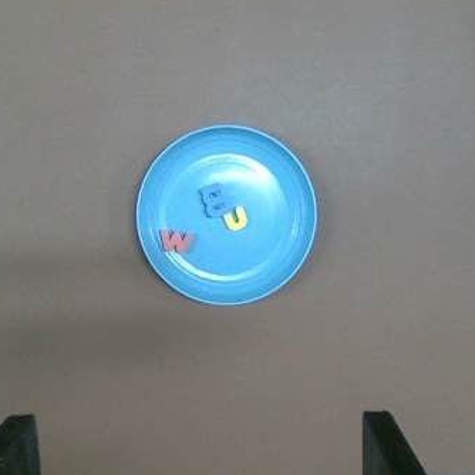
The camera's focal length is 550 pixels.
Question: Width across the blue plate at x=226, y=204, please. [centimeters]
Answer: 19.6 cm.

